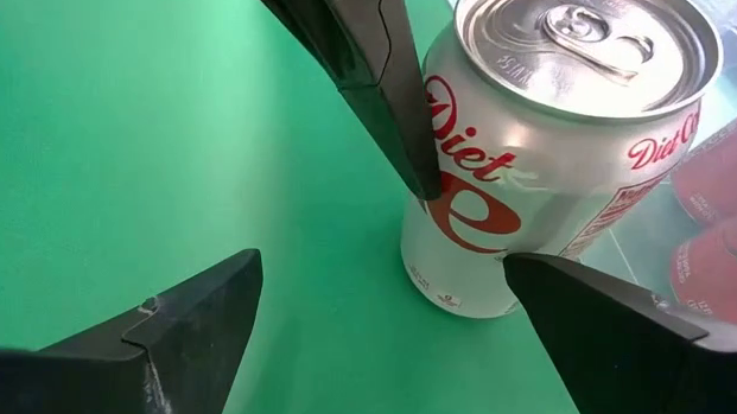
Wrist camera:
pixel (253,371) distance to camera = 15.1 cm
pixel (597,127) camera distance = 8.2 cm
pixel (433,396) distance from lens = 15.7 cm
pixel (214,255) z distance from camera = 17.4 cm
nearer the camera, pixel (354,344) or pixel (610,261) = Pixel (354,344)
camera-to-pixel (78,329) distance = 14.8 cm
